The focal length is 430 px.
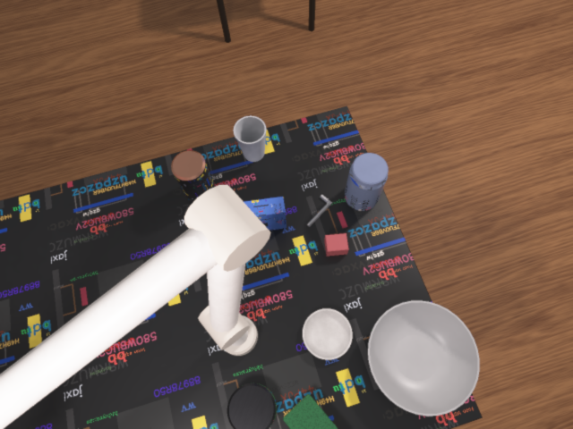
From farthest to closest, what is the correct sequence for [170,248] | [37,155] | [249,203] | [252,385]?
1. [37,155]
2. [249,203]
3. [252,385]
4. [170,248]

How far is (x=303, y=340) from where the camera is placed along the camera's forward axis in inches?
31.51

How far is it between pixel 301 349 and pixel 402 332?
0.193 m

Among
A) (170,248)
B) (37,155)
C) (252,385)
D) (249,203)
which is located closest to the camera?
(170,248)

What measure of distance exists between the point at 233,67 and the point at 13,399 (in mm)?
1708

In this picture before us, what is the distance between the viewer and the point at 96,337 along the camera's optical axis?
377 millimetres

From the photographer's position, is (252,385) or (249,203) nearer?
(252,385)

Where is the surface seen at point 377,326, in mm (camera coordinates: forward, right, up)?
(778, 163, -202)

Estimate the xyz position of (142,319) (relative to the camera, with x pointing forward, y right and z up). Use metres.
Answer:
(0.389, -0.129, -0.095)

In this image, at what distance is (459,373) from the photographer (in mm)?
766

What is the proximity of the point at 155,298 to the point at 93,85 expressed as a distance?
1.773 meters

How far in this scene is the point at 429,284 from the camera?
1.502 m

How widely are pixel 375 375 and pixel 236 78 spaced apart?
57.56 inches

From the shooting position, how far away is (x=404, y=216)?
1.600m

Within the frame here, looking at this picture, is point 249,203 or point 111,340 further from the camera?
point 249,203

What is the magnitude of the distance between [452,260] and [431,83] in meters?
0.774

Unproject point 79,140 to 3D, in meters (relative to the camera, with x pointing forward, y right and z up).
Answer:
(1.766, -0.846, 0.302)

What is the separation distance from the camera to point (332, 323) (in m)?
0.824

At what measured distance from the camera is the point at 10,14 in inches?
80.39

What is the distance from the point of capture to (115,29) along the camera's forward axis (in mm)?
1989

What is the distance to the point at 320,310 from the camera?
82.0 cm

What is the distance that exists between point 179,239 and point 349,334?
0.513 metres

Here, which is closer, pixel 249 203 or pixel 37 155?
pixel 249 203
